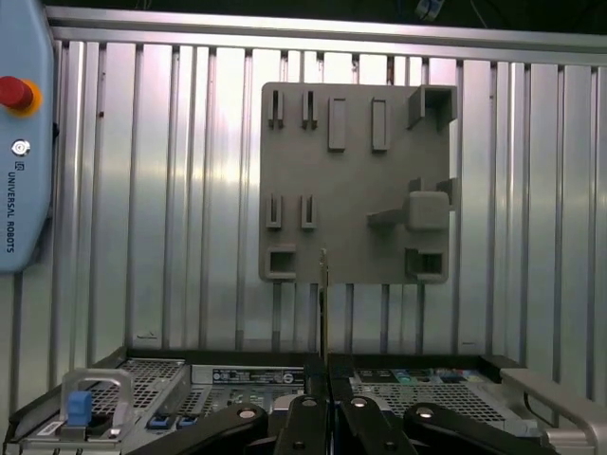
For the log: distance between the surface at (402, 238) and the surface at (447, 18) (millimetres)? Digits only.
1181
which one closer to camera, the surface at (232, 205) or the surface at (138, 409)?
surface at (138, 409)
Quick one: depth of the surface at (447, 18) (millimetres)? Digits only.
1255
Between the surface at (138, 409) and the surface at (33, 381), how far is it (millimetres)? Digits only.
196
